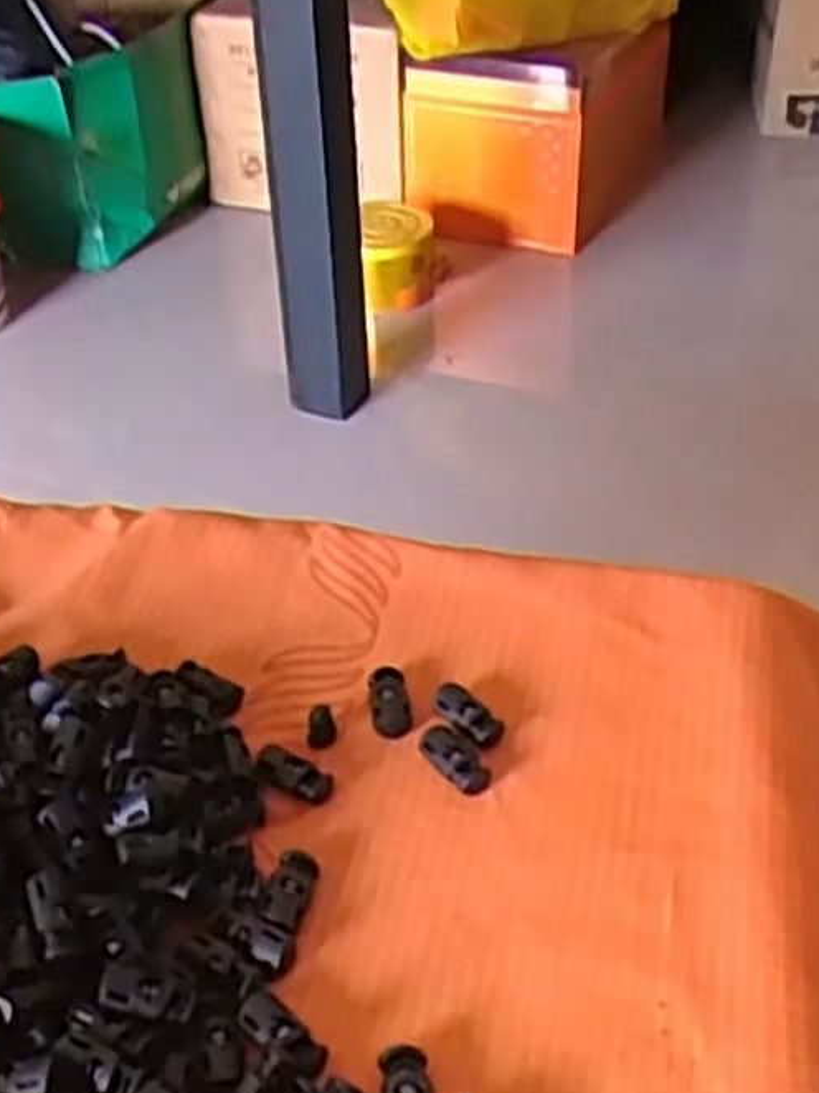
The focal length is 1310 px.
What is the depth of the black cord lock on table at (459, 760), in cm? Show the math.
Opposite edges: (426, 729), (486, 789)
Actual size ≈ 2.9 cm
Size in the image = √((486 - 426)² + (789 - 729)²) = 85 px
Distance = focal length × actual size / size in the image = 1310 × 2.9 / 85 = 44.7 cm
